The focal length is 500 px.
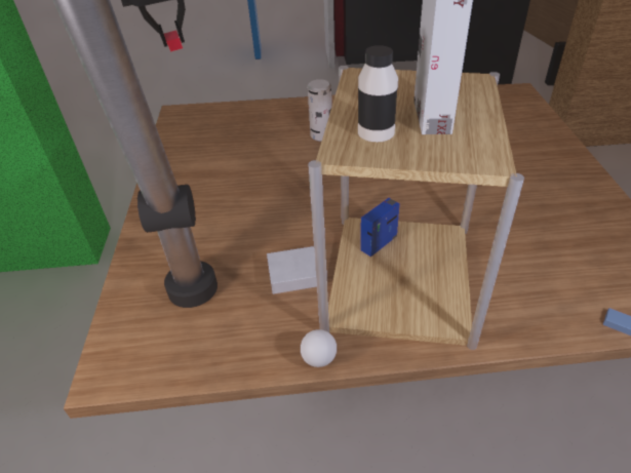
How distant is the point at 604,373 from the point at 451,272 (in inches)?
40.57

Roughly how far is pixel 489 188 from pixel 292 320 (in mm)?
513

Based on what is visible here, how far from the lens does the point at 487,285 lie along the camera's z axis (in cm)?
64.7

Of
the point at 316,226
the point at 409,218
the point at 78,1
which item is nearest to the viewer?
the point at 78,1

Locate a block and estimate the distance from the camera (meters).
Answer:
(626,323), 0.744 meters

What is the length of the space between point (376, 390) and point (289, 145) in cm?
80.9

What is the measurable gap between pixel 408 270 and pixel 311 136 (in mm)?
481

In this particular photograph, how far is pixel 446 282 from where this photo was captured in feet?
2.706

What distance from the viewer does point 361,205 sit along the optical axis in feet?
3.295

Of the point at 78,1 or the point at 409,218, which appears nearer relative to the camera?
the point at 78,1

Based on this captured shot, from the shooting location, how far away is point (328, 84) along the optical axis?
3.638 ft

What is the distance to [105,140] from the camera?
2690 millimetres

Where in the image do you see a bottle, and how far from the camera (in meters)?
(377, 95), 0.561 meters

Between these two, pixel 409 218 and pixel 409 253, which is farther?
pixel 409 218

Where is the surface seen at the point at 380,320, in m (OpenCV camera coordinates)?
(0.101, 0.130, 0.775)

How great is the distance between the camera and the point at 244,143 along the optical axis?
1.196 m

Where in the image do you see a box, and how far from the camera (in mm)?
(379,227), 847 mm

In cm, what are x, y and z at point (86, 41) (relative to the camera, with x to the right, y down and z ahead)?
(-21.5, -18.4, 48.7)

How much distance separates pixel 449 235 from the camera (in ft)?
2.979

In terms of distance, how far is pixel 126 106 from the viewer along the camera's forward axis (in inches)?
21.87
